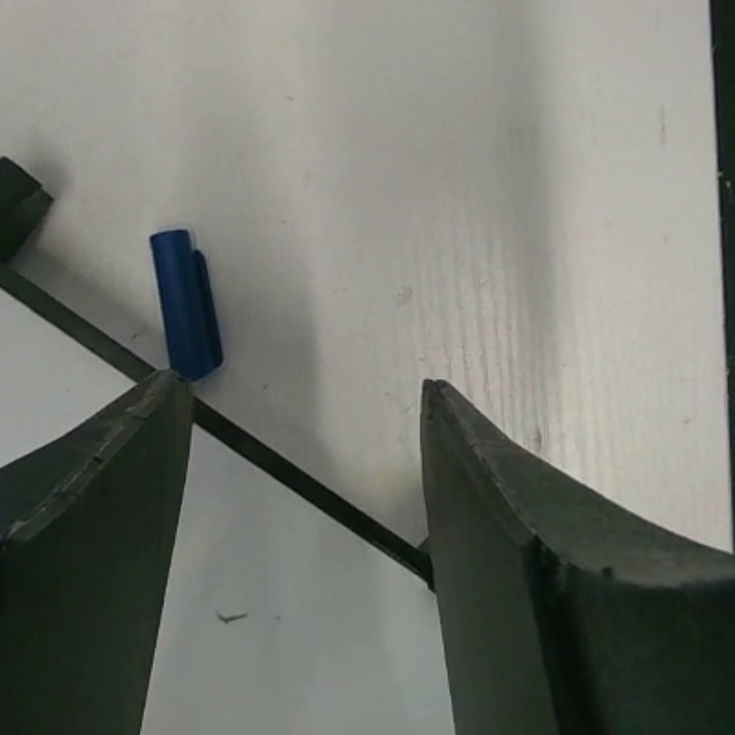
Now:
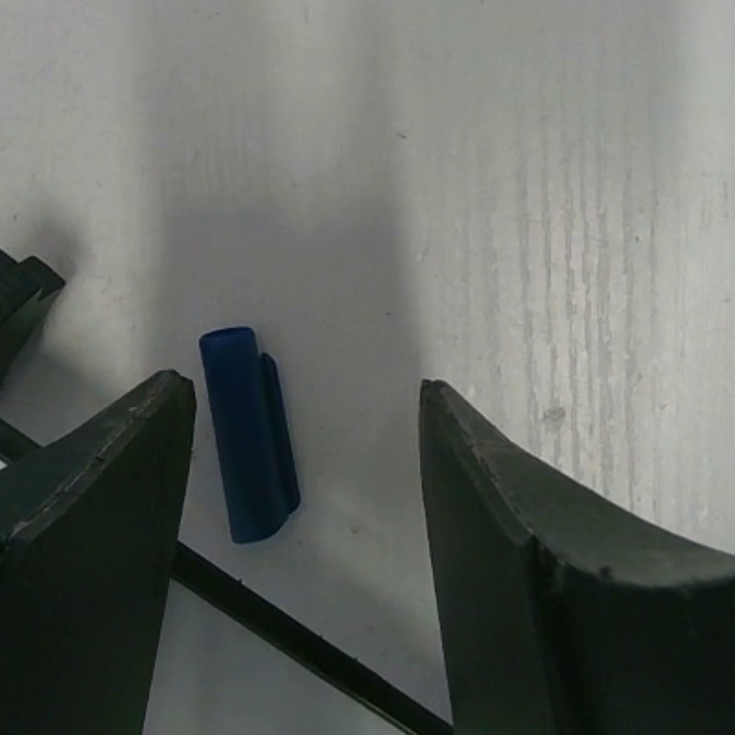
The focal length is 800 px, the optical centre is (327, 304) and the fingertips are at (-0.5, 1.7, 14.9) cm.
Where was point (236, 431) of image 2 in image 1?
[175, 303]
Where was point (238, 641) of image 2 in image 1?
[211, 455]
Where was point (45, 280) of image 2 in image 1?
[41, 190]
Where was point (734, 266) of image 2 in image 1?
[520, 184]
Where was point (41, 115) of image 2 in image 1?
[39, 82]
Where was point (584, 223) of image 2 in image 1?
[418, 155]
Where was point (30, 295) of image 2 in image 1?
[30, 193]
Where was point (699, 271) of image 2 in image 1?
[497, 188]
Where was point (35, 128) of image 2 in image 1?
[34, 94]
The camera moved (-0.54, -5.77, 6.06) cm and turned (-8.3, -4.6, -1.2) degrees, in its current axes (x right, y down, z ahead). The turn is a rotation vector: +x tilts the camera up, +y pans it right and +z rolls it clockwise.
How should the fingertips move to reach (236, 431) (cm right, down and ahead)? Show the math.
Same point in image 1: (175, 303)
Lens distortion: small
Corrected for the turn = (175, 303) rotated by (8.3, 4.6, 1.2) degrees = (241, 184)
Parallax in y = 184 − 431 = -247 px
Pixels from centre = 184 − 304 = -120 px
Depth = (focal length × move down − pixels from centre × move ahead) ÷ parallax = (800 × (-5.77) − (-120) × 6.06) ÷ (-247) = (-4616 − (-727.2)) ÷ (-247) = -3888.8 ÷ (-247) = 15.7 cm
Right of the camera = (x − centre x) × depth ÷ focal length = (236 − 327) × 15.7 ÷ 800 = -1.8 cm
Down from the camera = (y − centre y) × depth ÷ focal length = (431 − 304) × 15.7 ÷ 800 = 2.5 cm
Offset = (right, down, depth) − fingertips = (-1.8, 2.5, 15.7) − (-0.5, 1.7, 14.9) = (-1.3, 0.8, 0.8) cm
Would closing now pinch that exact spot? maybe
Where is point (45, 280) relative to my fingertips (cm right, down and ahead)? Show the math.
Same point in image 1: (41, 190)
Lens distortion: small
Corrected for the turn = (41, 190) rotated by (8.3, 4.6, 1.2) degrees = (107, 67)
Parallax in y = 67 − 280 = -213 px
Pixels from centre = 67 − 304 = -237 px
Depth = (focal length × move down − pixels from centre × move ahead) ÷ parallax = (800 × (-5.77) − (-237) × 6.06) ÷ (-213) = (-4616 − (-1436.22)) ÷ (-213) = -3179.78 ÷ (-213) = 14.9 cm
Right of the camera = (x − centre x) × depth ÷ focal length = (45 − 327) × 14.9 ÷ 800 = -5.3 cm
Down from the camera = (y − centre y) × depth ÷ focal length = (280 − 304) × 14.9 ÷ 800 = -0.4 cm
Offset = (right, down, depth) − fingertips = (-5.3, -0.4, 14.9) − (-0.5, 1.7, 14.9) = (-4.8, -2.1, 0.0) cm
Would closing now pinch that exact spot? no
